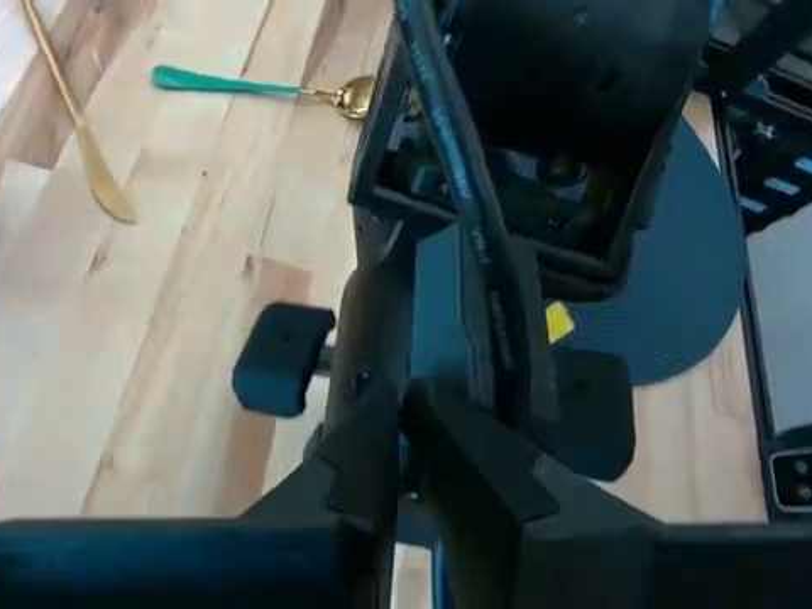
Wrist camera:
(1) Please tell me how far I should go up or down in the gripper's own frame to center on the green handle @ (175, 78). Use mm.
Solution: up 80
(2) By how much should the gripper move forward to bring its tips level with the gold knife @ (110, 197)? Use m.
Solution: 0.28
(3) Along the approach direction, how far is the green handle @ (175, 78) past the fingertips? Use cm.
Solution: 35
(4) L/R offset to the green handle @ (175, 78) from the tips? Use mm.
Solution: left 153
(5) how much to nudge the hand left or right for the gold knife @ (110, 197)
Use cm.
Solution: left 18
